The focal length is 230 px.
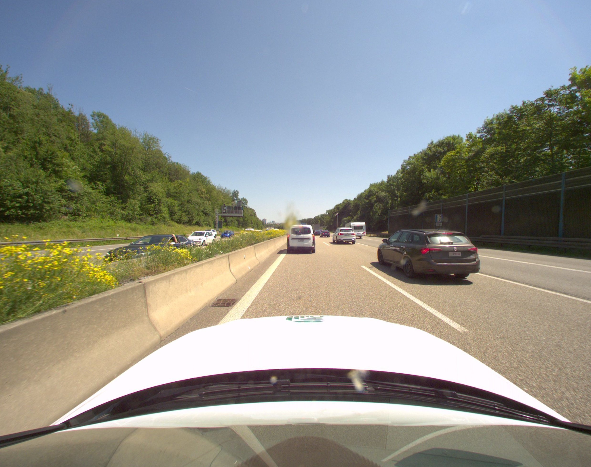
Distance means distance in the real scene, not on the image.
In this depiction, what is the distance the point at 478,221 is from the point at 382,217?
44.8m

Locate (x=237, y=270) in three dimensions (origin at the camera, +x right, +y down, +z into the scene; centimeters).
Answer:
(-178, 112, 718)

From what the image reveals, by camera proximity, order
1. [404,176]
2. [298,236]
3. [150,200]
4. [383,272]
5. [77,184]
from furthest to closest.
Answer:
[150,200] → [404,176] → [77,184] → [298,236] → [383,272]

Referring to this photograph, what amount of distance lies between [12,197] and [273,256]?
28.7m

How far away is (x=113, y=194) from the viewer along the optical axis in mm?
43424

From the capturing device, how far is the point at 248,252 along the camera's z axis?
8.99m

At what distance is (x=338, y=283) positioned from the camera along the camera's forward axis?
253 inches

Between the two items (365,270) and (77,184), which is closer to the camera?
(365,270)

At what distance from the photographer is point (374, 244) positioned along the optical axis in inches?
848

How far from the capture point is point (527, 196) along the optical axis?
1553cm

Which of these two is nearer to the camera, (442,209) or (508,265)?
(508,265)

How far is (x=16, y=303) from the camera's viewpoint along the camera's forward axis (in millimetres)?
1932

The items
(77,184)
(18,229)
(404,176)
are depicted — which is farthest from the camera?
(404,176)

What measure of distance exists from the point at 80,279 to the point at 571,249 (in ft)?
69.3

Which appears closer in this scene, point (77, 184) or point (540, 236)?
point (540, 236)

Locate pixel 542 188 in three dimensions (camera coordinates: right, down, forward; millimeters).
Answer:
(16217, -2902, 14611)

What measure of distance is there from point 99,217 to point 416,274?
4582cm

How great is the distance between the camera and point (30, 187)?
79.9 feet

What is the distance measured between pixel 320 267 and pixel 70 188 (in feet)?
126

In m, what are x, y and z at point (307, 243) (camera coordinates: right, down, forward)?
(0.75, 0.56, 13.72)

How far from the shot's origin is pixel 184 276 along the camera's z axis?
4224mm

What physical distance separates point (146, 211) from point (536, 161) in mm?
57068

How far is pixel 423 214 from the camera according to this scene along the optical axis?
29.5m
